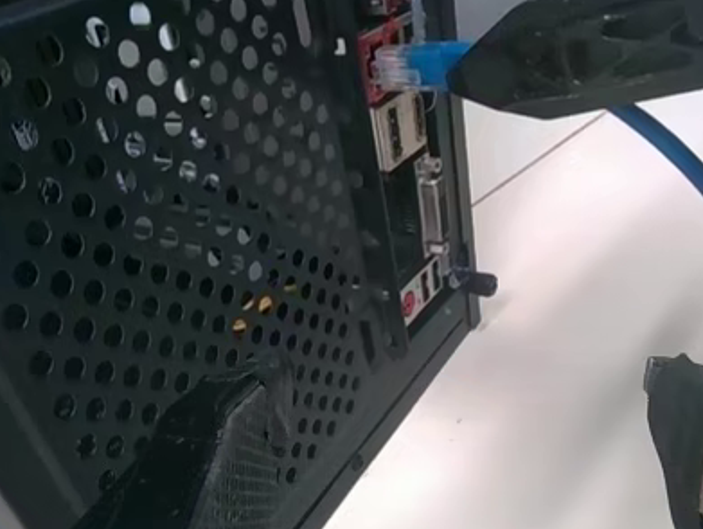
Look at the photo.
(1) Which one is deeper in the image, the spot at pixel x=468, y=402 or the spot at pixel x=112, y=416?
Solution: spot at pixel x=468, y=402
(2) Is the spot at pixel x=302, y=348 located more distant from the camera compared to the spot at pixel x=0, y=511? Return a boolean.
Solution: true
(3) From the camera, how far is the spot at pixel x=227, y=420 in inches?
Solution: 3.2
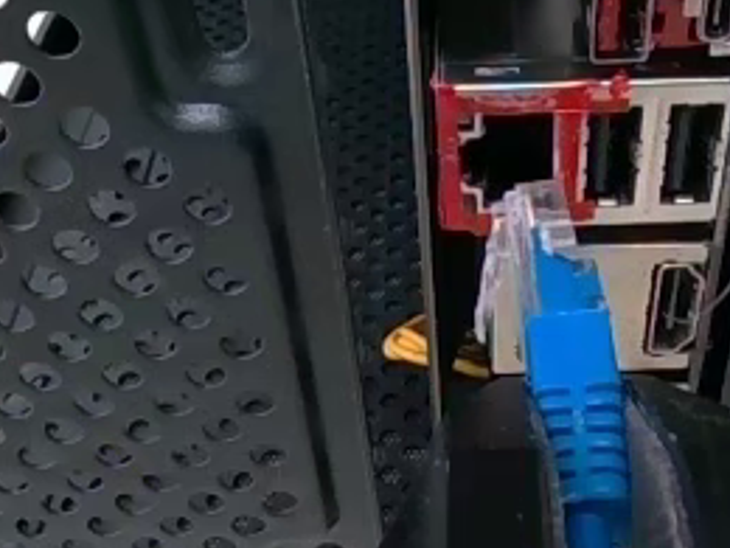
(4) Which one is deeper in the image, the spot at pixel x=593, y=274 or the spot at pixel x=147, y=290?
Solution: spot at pixel x=147, y=290
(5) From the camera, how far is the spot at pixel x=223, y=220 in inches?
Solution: 5.1
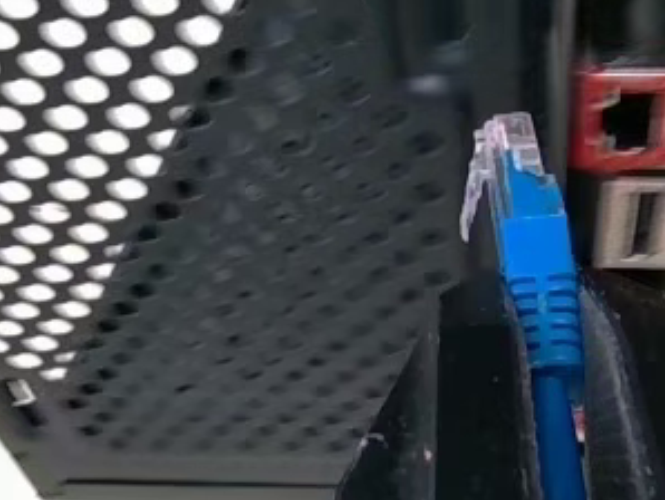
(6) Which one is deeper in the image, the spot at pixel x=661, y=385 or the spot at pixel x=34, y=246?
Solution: spot at pixel x=34, y=246
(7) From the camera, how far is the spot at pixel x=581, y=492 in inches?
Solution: 3.1
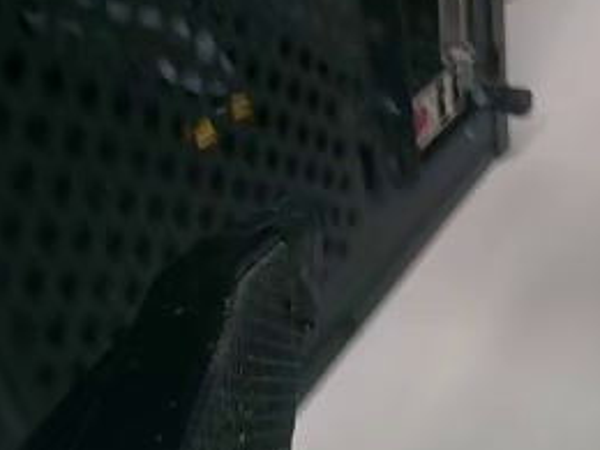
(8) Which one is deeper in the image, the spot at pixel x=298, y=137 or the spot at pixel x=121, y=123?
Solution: spot at pixel x=298, y=137
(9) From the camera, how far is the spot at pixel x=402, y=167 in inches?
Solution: 9.7
